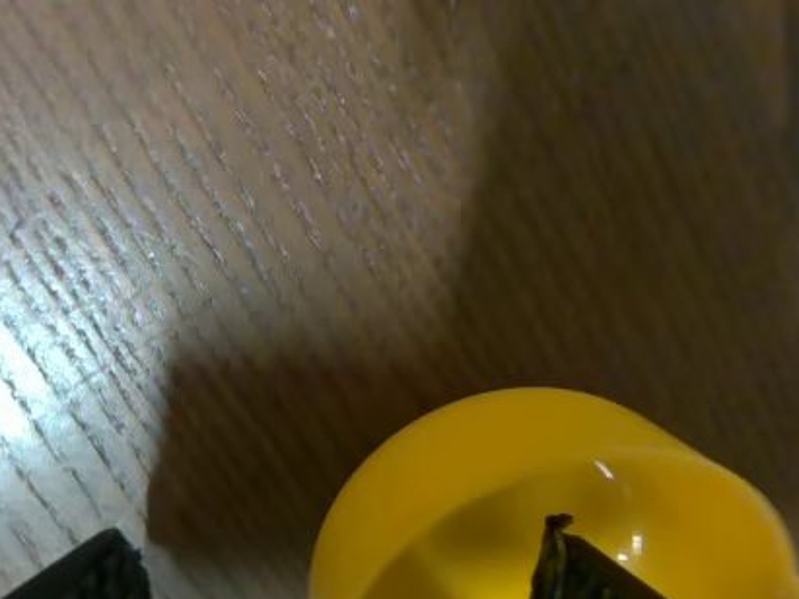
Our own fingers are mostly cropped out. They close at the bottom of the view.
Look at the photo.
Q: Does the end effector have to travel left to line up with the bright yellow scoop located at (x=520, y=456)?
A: no
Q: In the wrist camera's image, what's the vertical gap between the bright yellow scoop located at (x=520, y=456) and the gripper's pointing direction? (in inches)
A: 0.8in up
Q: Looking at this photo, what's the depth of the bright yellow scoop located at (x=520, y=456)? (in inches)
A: 3.4in
